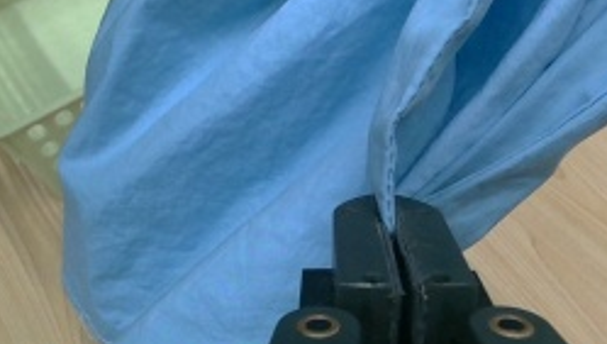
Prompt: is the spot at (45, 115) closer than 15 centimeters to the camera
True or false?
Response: False.

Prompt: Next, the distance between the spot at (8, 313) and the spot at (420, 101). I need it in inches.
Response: 11.5 inches.

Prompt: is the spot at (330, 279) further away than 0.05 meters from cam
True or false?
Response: True.

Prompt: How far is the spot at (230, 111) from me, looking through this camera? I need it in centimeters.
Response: 13.6 centimeters.

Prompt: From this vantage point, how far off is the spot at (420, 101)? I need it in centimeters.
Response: 9.9 centimeters.

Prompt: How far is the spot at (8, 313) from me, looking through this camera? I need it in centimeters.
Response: 30.2 centimeters.

